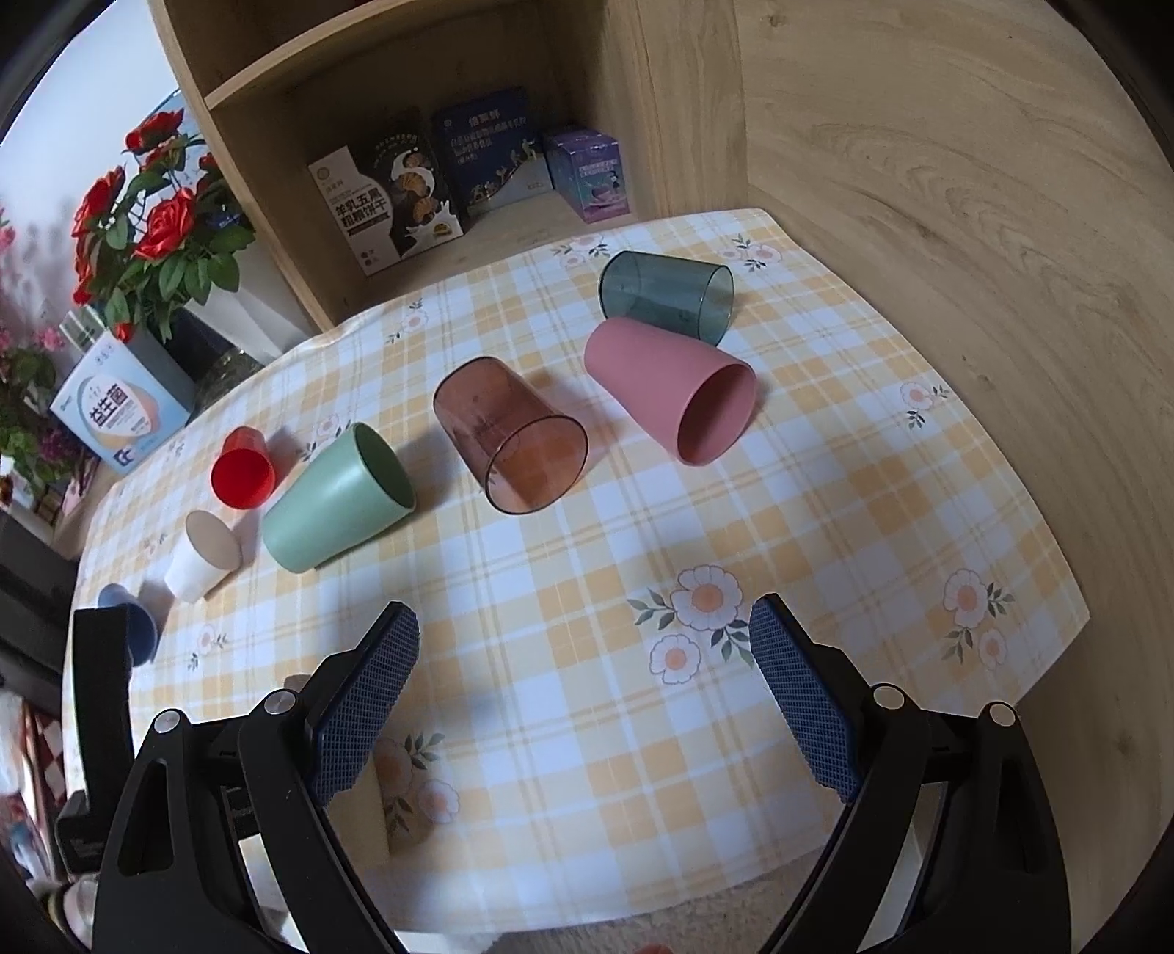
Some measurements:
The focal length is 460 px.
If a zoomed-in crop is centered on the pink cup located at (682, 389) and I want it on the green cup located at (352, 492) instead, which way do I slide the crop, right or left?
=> left
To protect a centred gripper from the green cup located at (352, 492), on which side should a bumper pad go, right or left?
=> left
